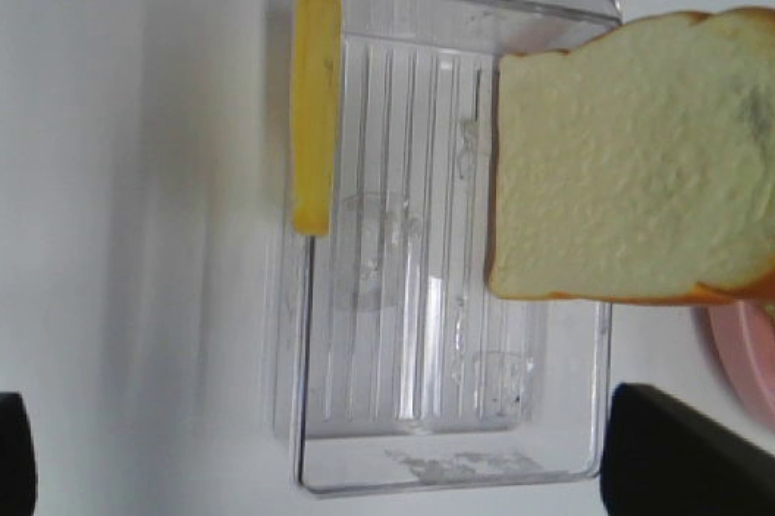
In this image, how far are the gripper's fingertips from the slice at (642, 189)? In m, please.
0.191
